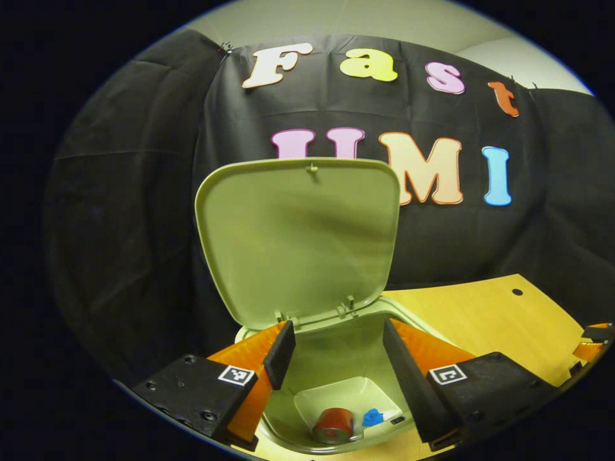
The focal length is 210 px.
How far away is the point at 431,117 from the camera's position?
539 mm

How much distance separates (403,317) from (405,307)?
1.392ft

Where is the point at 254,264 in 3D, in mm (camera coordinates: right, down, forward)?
(-49, 35, 179)

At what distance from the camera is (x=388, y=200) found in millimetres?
191

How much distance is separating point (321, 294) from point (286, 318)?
2.02 inches

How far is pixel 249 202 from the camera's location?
0.162 m

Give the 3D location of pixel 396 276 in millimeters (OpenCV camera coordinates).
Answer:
(347, 207, 722)

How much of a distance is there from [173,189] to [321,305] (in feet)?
2.095

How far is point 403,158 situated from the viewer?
0.598 metres

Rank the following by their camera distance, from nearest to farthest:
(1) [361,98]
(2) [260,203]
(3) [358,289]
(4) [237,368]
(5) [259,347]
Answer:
(4) [237,368] < (5) [259,347] < (2) [260,203] < (3) [358,289] < (1) [361,98]

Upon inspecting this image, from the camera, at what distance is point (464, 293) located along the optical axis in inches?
20.50

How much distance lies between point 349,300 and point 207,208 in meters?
0.182

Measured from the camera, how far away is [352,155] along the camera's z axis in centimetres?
61.5

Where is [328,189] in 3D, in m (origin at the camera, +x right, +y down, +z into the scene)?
(0.018, -0.042, 0.175)

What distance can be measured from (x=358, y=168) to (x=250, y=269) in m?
0.145

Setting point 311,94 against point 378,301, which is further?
point 311,94

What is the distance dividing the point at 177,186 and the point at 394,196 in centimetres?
68.3

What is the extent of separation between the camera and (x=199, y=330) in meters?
0.652

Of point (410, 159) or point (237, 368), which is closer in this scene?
point (237, 368)

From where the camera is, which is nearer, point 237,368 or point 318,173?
point 237,368

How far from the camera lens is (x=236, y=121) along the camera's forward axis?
0.610 meters

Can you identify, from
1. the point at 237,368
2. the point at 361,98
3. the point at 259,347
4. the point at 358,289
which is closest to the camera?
the point at 237,368

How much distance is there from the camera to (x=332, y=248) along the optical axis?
0.635 ft
